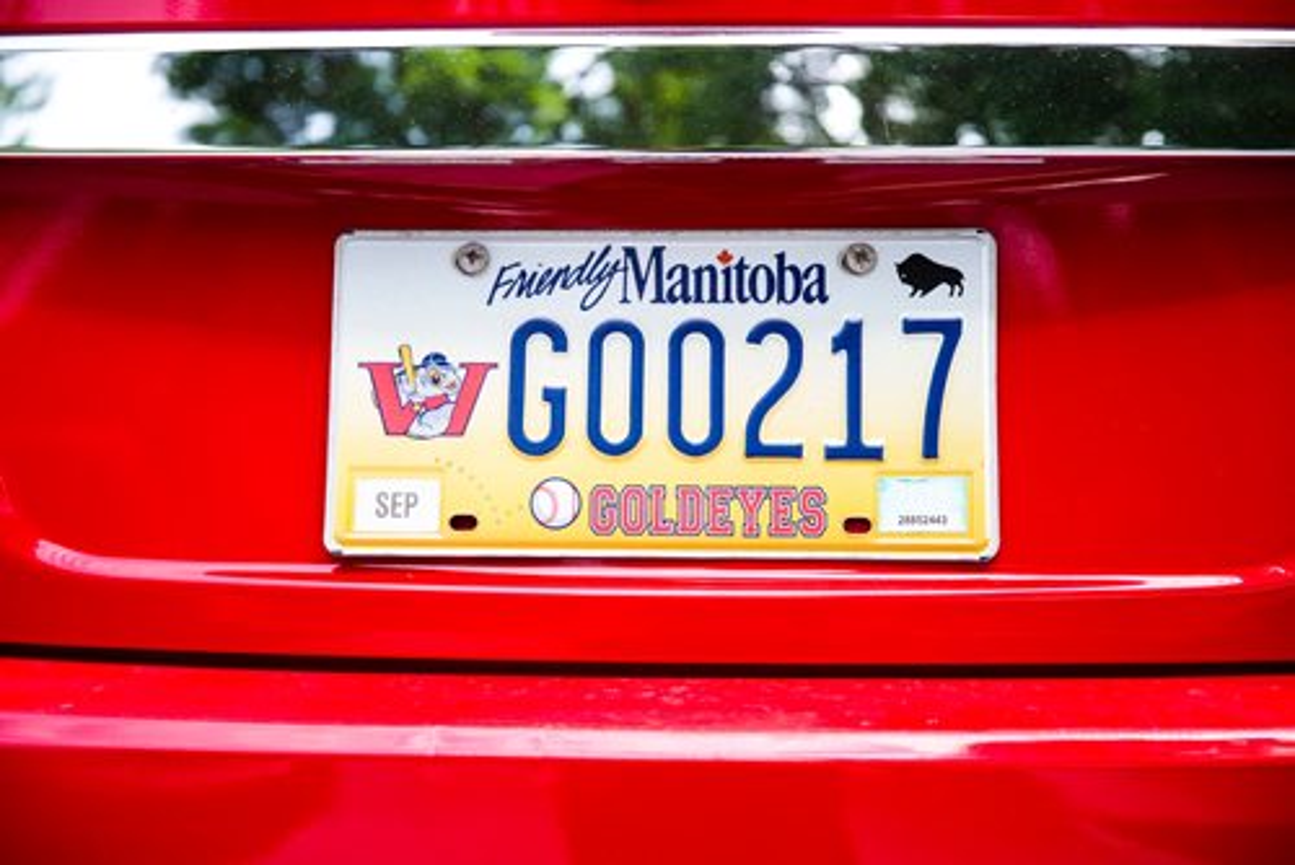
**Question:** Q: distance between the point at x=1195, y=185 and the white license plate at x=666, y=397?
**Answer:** 0.258 metres.

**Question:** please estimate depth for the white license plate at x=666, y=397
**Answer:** 1.010 metres.

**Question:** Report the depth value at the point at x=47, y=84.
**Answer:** 0.985 metres.

